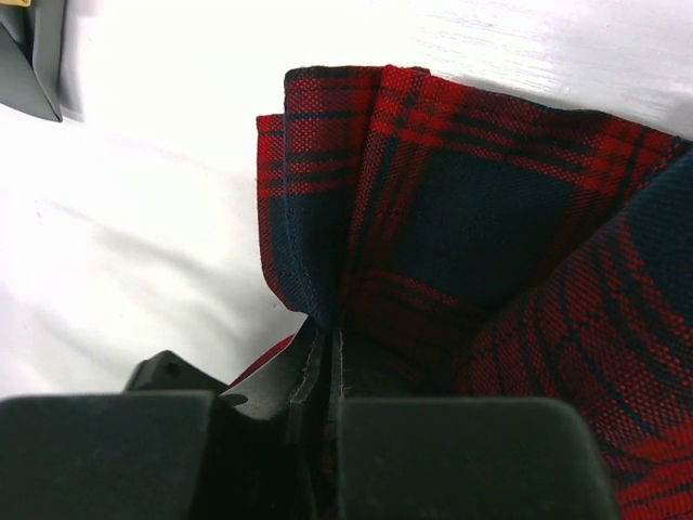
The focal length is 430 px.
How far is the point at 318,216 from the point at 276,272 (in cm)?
2.4

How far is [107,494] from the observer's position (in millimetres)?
28

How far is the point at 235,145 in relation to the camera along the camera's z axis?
188mm

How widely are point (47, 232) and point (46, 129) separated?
0.072 meters

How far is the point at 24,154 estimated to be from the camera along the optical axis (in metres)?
0.261

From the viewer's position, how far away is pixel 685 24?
0.109 metres

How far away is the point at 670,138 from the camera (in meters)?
0.109

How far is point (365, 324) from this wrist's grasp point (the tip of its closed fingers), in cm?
1.4

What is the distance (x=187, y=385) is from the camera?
182 millimetres

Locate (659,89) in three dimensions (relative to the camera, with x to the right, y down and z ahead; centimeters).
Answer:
(8.8, -4.7, 11.6)

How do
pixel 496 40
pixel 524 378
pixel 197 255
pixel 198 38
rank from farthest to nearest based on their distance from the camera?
pixel 197 255, pixel 198 38, pixel 496 40, pixel 524 378

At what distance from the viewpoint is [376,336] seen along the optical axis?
152 mm

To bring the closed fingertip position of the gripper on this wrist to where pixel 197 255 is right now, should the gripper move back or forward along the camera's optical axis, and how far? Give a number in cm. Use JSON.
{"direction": "forward", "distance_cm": 7.6}

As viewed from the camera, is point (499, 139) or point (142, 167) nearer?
point (499, 139)

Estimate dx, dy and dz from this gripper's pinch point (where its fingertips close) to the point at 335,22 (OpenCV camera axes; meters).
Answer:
(0.002, -0.103, 0.002)

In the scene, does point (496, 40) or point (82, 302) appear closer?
point (496, 40)

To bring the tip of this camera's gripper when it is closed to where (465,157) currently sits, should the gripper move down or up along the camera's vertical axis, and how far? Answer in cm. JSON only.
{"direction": "up", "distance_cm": 5.0}

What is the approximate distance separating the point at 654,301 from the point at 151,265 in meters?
0.236

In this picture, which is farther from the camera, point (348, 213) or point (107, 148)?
point (107, 148)

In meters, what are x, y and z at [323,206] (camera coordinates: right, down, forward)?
(-0.006, -0.015, 0.127)

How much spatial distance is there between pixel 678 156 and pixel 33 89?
258 mm

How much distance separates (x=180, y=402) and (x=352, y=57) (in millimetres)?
145

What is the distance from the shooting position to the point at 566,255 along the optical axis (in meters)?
0.124

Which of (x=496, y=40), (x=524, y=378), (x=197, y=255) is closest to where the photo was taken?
(x=524, y=378)

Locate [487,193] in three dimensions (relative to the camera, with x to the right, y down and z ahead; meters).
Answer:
(0.044, -0.020, 0.128)

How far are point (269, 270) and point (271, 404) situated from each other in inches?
2.92

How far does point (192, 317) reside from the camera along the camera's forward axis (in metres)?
0.242
